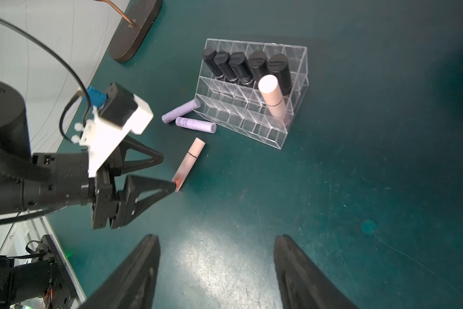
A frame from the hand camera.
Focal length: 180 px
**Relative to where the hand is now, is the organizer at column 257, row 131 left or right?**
Going by the photo, right.

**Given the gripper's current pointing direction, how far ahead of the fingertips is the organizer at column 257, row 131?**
The organizer at column 257, row 131: 7.6 in.

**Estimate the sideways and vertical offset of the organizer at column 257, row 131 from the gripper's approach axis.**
The gripper should go 2.6 in to the right and 0.9 in down.

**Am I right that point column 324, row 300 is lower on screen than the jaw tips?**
Yes.

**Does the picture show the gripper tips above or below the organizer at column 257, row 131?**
The gripper tips appear below the organizer at column 257, row 131 in the picture.

